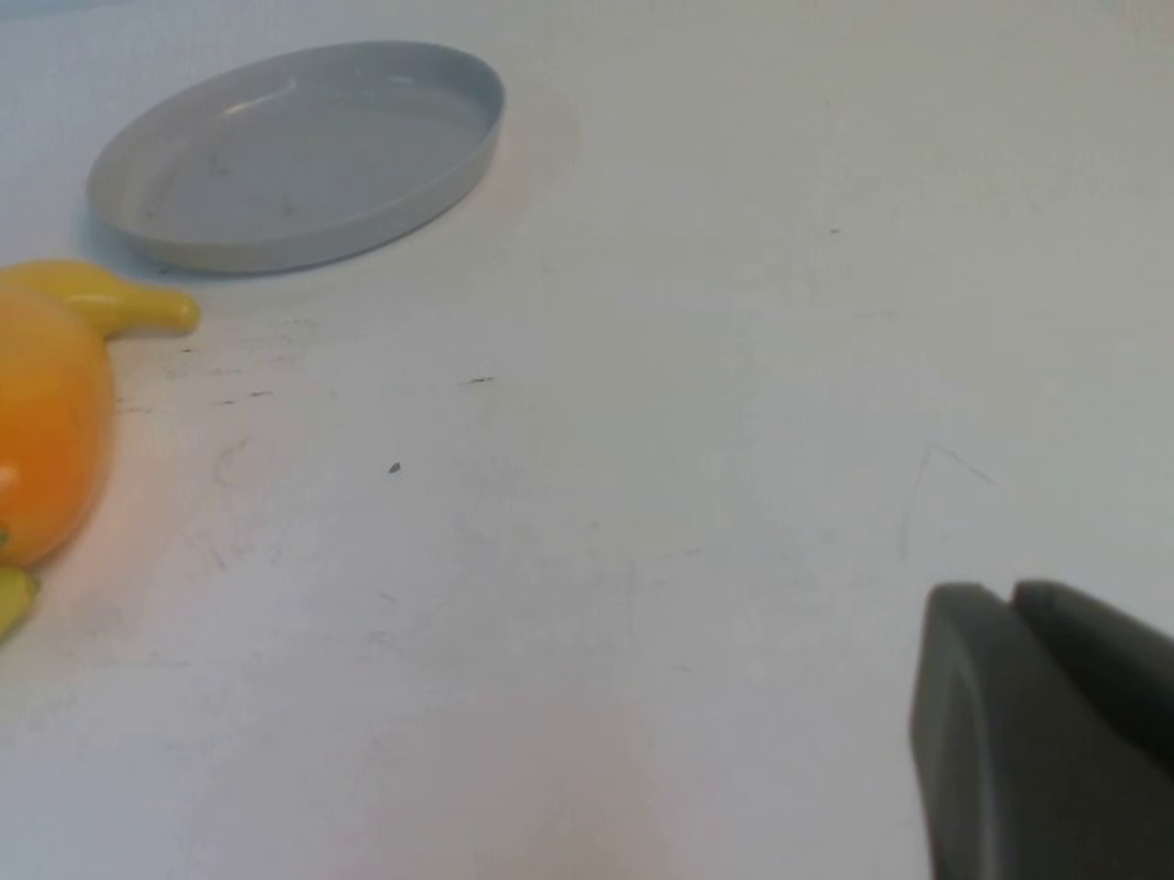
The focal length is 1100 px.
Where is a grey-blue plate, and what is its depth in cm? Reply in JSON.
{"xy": [299, 160], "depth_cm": 49.6}
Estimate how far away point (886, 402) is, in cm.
33.8
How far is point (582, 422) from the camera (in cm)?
34.5
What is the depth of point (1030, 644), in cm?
9.9
